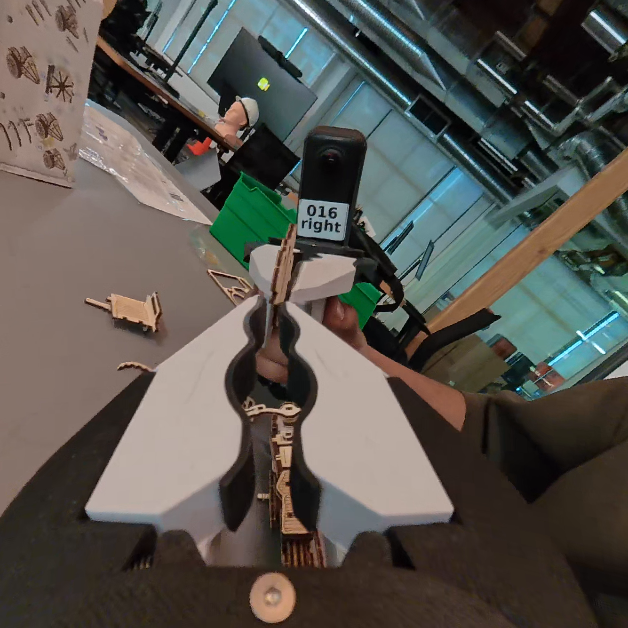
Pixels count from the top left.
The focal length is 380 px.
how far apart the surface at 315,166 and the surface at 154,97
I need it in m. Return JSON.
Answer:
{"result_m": 2.604}
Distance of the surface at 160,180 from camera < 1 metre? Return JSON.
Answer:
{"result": true}
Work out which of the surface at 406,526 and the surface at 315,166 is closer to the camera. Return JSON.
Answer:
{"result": "surface at 406,526"}
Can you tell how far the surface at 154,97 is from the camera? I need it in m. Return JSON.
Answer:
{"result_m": 2.355}
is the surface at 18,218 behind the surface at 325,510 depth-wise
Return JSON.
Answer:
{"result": true}
